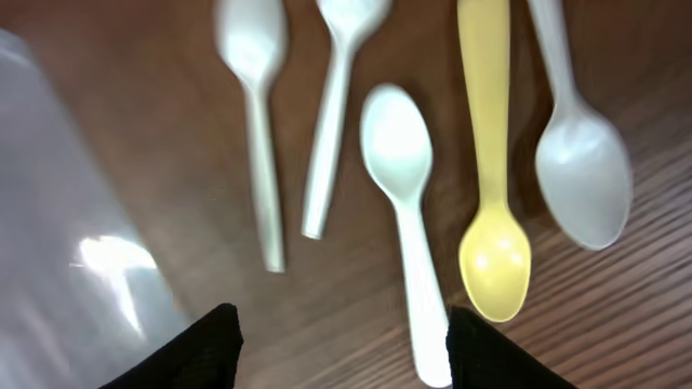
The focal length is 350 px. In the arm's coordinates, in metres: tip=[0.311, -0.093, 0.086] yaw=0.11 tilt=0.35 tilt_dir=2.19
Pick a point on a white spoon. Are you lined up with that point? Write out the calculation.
White spoon: at (406, 205)
Where the gripper would land: (374, 235)
Gap right in the image ~ 0.016 m
Gap up in the image ~ 0.017 m
Image right, in the arm's axes = (cos(yaw), sin(yaw)) = (cos(0.11), sin(0.11)) = (0.994, 0.110)
Image up, in the arm's axes = (-sin(yaw), cos(yaw)) = (-0.110, 0.994)
Move = gap right * image right + gap up * image up = 0.016 * (0.994, 0.110) + 0.017 * (-0.110, 0.994) = (0.014, 0.019) m
New position = tip + move = (0.311, -0.093) + (0.014, 0.019) = (0.325, -0.074) m
Distance to move = sqrt(0.014**2 + 0.019**2) = 0.024 m
Lined up (within 0.02 m)? 0.024 >= 0.02, so no
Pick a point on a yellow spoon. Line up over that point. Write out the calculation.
Yellow spoon: at (492, 162)
Where the gripper would land: (374, 235)
Gap right in the image ~ 0.055 m
Gap up in the image ~ 0.040 m
Image right, in the arm's axes = (cos(yaw), sin(yaw)) = (cos(0.11), sin(0.11)) = (0.994, 0.110)
Image up, in the arm's axes = (-sin(yaw), cos(yaw)) = (-0.110, 0.994)
Move = gap right * image right + gap up * image up = 0.055 * (0.994, 0.110) + 0.040 * (-0.110, 0.994) = (0.050, 0.046) m
New position = tip + move = (0.311, -0.093) + (0.050, 0.046) = (0.361, -0.047) m
Distance to move = sqrt(0.050**2 + 0.046**2) = 0.068 m
Lined up to begin with (within 0.02 m)? 0.068 >= 0.02, so no
